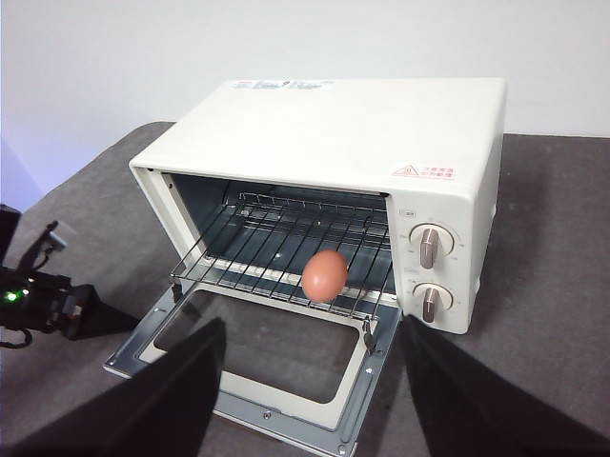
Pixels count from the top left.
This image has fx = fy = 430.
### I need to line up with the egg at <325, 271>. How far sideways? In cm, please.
1.3 centimeters right, more or less.

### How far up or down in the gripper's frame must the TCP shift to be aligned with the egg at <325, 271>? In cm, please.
The gripper should go 12.4 centimeters down.

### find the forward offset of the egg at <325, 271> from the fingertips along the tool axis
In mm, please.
277 millimeters forward.

